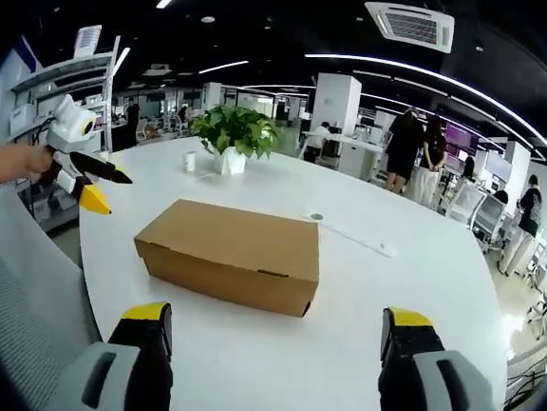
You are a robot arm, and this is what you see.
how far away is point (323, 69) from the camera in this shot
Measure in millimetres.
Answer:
Point (323, 69) sits about 4767mm away.
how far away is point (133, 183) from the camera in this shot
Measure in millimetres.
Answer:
About 684mm from the camera.
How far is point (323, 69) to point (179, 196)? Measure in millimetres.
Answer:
The distance is about 5984mm.
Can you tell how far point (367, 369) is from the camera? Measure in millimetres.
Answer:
I'd estimate 191mm.
